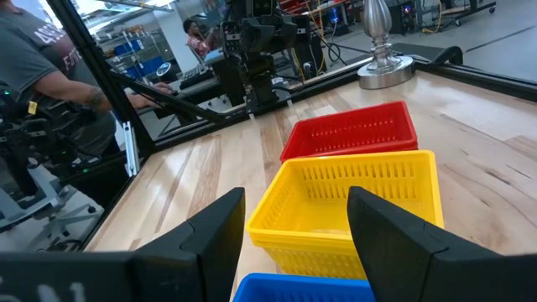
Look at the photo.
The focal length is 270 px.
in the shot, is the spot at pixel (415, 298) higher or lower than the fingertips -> lower
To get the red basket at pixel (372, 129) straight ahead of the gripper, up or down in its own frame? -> down
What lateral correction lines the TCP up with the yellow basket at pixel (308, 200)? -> 3.8 cm to the right
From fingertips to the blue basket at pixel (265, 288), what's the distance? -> 10.9 cm
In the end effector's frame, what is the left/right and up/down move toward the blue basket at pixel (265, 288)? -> 1.2 cm to the left, 9.8 cm down
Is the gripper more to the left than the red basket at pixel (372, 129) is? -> yes
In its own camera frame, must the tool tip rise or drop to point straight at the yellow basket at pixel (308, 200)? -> down
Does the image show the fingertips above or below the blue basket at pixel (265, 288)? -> above
